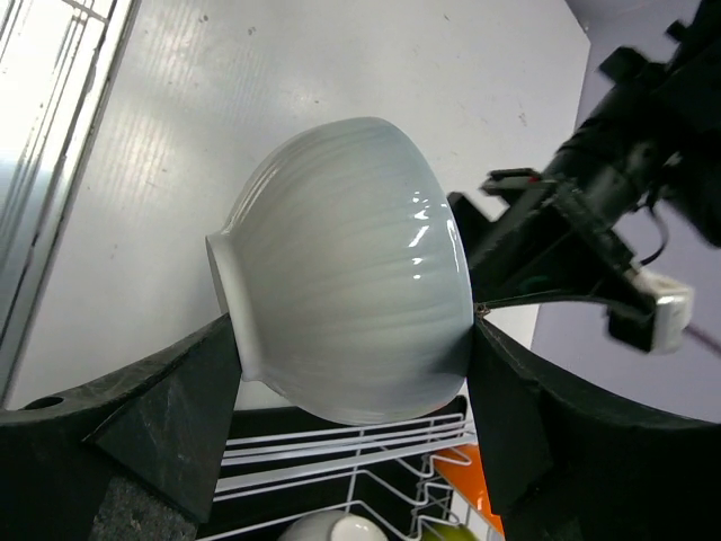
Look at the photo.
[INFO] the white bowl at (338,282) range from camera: 4.8 inches
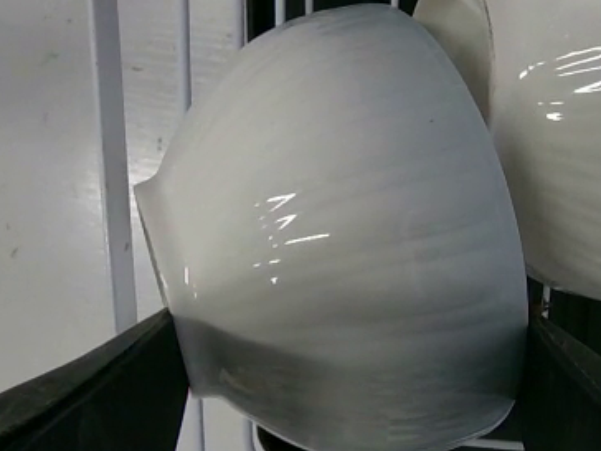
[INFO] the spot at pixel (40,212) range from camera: 13.9 inches
